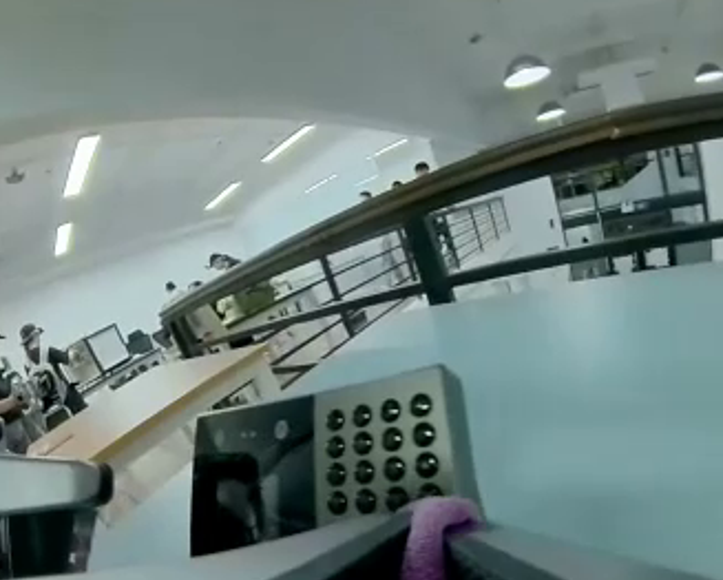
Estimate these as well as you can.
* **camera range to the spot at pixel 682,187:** 4.63 m.
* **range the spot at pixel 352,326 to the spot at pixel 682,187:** 6.80 m.
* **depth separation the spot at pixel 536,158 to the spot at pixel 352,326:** 2.26 m.
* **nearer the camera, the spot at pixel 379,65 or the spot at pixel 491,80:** The spot at pixel 379,65.
